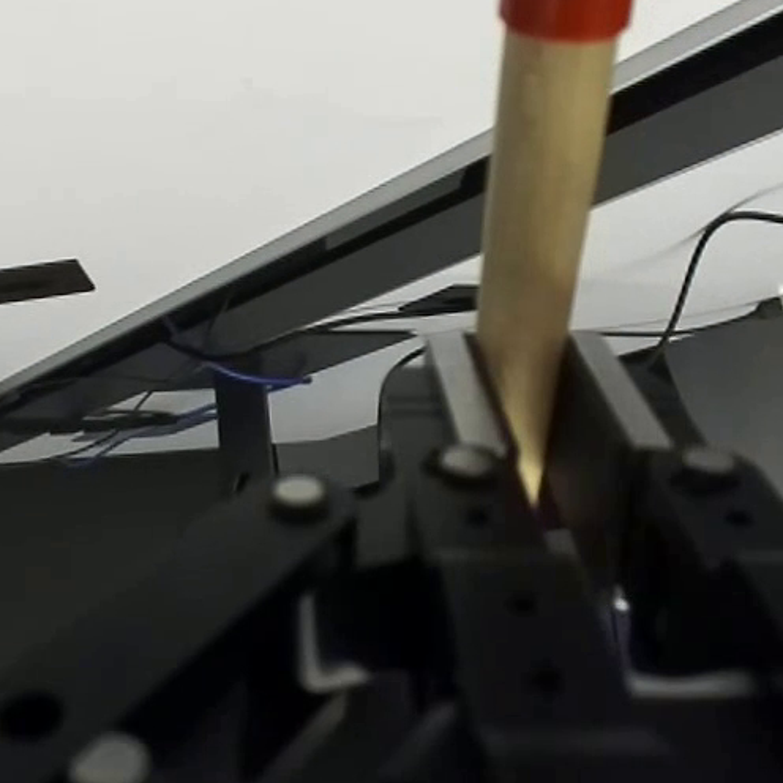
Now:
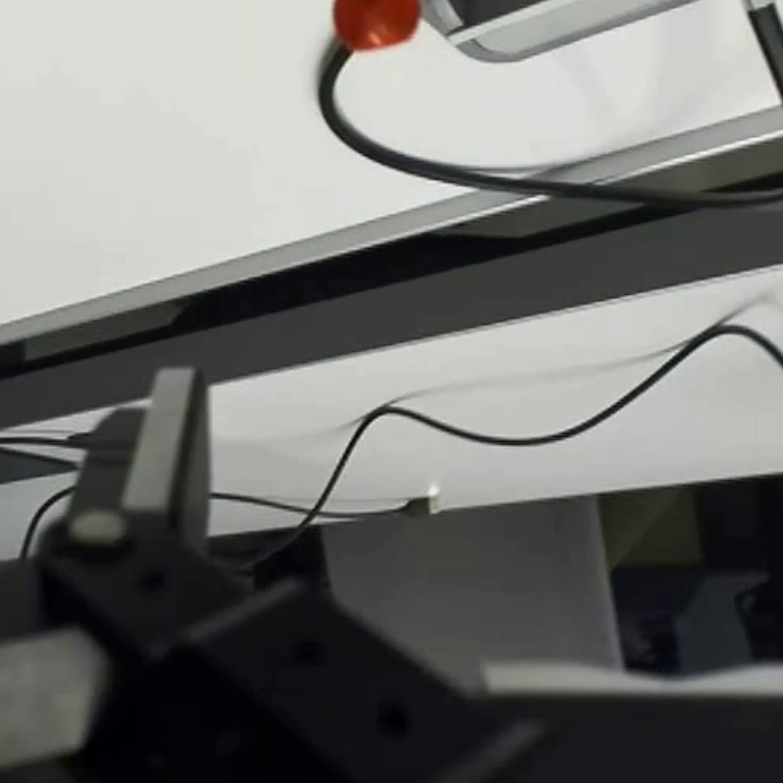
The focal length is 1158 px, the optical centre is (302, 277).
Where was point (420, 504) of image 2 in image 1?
[772, 305]
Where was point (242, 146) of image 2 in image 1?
out of view
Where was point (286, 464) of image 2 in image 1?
[628, 292]
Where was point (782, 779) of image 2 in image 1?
on the gripper
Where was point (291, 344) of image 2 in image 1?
[617, 172]
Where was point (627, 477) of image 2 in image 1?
out of view
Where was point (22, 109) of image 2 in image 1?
out of view
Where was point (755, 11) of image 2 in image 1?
out of view
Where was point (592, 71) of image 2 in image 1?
out of view
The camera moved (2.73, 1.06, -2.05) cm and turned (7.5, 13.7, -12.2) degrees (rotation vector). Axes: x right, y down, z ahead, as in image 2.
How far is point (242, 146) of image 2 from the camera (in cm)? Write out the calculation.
In image 1: out of view, so can't triangulate
Estimated depth: about 49.7 cm
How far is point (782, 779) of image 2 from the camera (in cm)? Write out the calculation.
In image 1: it moves with the camera, so can't triangulate
Estimated depth: about 8.7 cm
